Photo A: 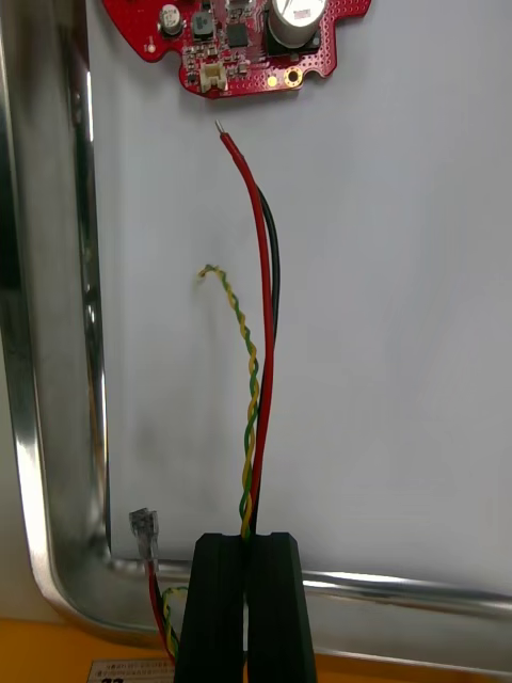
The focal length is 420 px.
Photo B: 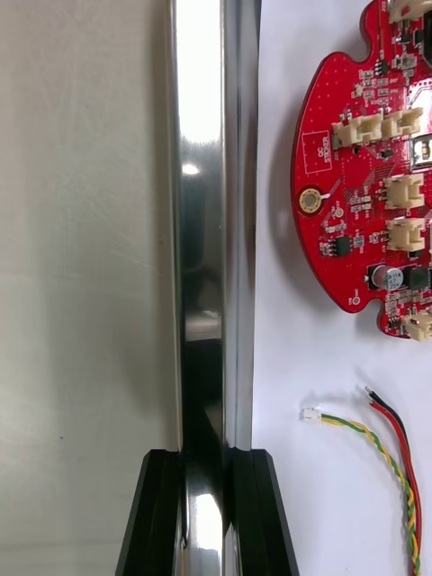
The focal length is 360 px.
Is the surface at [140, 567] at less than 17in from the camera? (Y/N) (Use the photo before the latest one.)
Y

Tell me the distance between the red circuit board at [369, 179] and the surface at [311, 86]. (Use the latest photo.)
It comes to 1.2in.

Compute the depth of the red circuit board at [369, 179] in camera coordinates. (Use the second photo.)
Somewhere near 3.9in.

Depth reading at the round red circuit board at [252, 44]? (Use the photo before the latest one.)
That's 5.2in.

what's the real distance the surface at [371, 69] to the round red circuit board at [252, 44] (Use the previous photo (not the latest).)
Roughly 1.6in in a straight line.

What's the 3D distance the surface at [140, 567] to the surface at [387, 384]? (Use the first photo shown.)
Looks like 5.6in.

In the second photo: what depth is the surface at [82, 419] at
Estimated at 4.6in.

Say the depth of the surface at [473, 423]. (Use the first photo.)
The surface at [473, 423] sits about 6.6in away.

